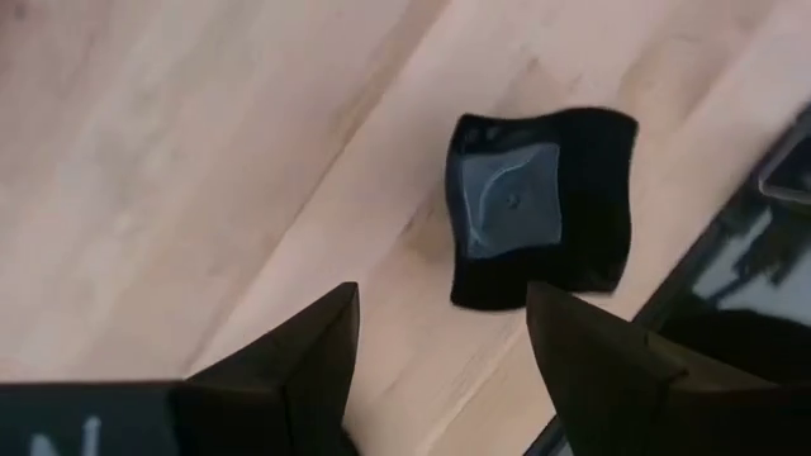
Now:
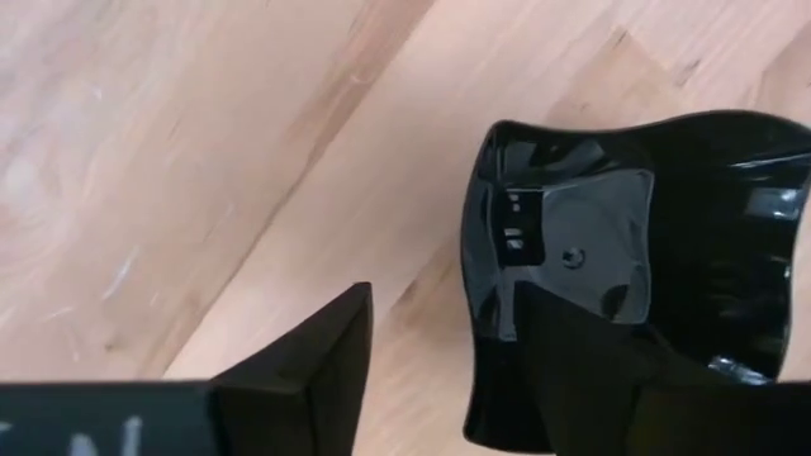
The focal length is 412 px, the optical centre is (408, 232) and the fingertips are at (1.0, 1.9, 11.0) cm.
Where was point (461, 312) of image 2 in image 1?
[447, 238]
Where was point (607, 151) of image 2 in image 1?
[531, 131]
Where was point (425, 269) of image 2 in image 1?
[419, 209]
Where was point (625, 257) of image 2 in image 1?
[544, 199]
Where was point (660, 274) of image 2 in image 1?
[565, 208]
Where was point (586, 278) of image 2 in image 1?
[521, 213]
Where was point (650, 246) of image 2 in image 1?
[559, 191]
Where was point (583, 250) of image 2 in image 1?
[517, 195]
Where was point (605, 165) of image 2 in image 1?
[529, 141]
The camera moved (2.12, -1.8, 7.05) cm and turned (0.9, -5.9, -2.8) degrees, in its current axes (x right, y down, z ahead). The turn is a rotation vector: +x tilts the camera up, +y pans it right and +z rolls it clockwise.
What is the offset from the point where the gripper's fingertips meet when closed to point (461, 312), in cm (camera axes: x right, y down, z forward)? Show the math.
Same point in image 1: (447, 238)
Lens distortion: small
With the camera's turn undone = (447, 238) rotated by (-0.9, 5.9, 2.8) degrees = (490, 248)
Disparity in y = 248 − 312 = -64 px
Pixels from centre = 248 − 232 = 16 px
Depth = (focal length × move down − pixels from centre × move ahead) ÷ disparity = (412 × (-1.8) − 16 × 7.05) ÷ (-64) = (-741.6 − 112.8) ÷ (-64) = -854.4 ÷ (-64) = 13.3 cm
Right of the camera = (x − centre x) × depth ÷ focal length = (461 − 408) × 13.3 ÷ 412 = 1.7 cm
Down from the camera = (y − centre y) × depth ÷ focal length = (312 − 232) × 13.3 ÷ 412 = 2.6 cm
From the fingertips = (right, down, depth) − fingertips = (1.7, 2.6, 13.3) − (1.0, 1.9, 11.0) = (0.7, 0.7, 2.3) cm
Between the fingers? no
